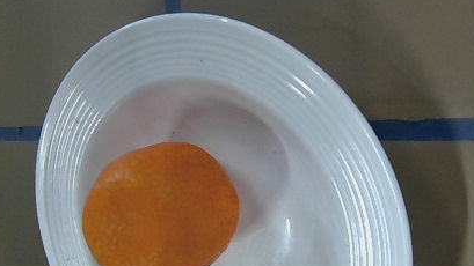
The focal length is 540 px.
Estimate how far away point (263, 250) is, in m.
0.287
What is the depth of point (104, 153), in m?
0.302
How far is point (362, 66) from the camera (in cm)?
24.4
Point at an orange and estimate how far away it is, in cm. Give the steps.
Position in the image: (160, 215)
Opposite edges: (92, 252), (227, 178)
Span in the image = √((227 - 92)² + (252 - 178)²) = 154 px
True span ≈ 7.4 cm
Depth = focal length × true span / span in the image = 540 × 7.4 / 154 = 25.9 cm
